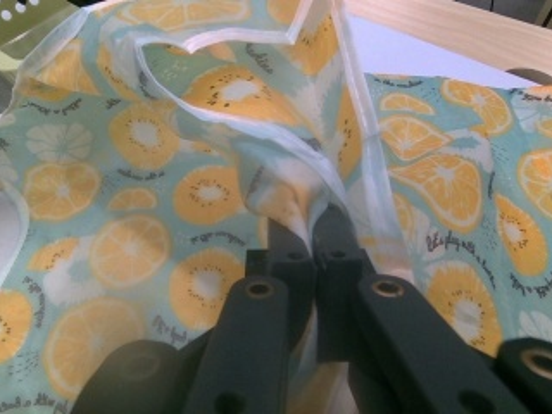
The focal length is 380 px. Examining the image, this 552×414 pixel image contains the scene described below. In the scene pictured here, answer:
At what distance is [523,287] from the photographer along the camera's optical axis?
19.2 centimetres

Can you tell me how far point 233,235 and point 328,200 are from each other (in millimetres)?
114

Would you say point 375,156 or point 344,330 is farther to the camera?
point 375,156

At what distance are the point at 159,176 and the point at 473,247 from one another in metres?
0.183

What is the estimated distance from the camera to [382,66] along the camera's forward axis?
0.983 feet

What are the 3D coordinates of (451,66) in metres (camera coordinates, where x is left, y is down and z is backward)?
(-0.137, -0.110, -0.294)

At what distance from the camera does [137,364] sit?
5.5cm

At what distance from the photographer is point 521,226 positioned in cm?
21.0

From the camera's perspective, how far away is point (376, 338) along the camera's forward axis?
62mm

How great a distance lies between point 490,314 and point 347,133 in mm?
113

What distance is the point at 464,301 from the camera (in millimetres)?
178

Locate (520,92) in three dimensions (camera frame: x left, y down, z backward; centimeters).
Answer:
(-16.9, -8.0, -26.2)

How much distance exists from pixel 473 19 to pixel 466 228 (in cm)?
26.0

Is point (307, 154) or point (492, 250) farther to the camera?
point (492, 250)

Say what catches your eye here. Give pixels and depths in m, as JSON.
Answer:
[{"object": "fruit-print cloth bag", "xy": [119, 199], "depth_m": 0.232}]

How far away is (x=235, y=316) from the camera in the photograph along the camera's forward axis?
0.063m

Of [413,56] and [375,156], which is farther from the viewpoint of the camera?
[413,56]

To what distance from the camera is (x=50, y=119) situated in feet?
0.690
